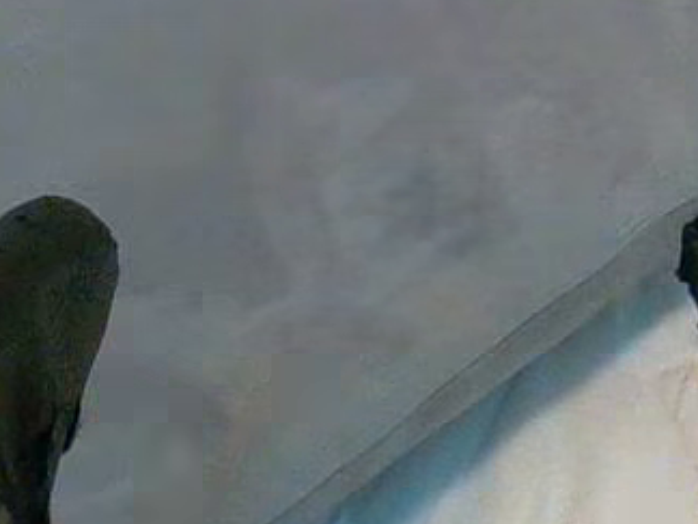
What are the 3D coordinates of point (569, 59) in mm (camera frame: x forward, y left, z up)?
(264, -67, 62)

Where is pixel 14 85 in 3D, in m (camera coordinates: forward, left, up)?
(0.230, 0.090, 0.047)

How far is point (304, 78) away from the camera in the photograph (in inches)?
9.65

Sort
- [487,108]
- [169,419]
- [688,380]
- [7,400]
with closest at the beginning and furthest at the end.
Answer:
[7,400], [169,419], [487,108], [688,380]

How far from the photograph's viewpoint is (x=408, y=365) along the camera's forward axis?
22.3 centimetres

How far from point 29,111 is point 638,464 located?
0.218 m

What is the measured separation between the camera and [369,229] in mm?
229

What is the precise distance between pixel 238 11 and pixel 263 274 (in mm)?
85

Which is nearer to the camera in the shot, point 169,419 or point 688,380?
point 169,419

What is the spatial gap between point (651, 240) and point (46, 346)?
0.696 ft

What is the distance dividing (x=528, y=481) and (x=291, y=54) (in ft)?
0.518

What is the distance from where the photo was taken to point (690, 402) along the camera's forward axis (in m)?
0.309

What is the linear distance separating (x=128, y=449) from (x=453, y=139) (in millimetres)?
118

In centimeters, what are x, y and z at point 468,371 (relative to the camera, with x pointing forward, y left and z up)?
(23.1, -3.0, -2.8)

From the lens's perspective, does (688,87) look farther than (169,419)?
Yes

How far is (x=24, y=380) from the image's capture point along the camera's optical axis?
0.250 feet

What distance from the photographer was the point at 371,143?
0.785 ft

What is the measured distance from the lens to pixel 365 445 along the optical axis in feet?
0.710

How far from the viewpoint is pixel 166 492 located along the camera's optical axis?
0.650ft

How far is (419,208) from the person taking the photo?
9.22 inches

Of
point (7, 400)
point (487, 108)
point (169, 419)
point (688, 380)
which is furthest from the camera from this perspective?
point (688, 380)

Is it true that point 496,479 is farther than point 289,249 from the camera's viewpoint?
Yes
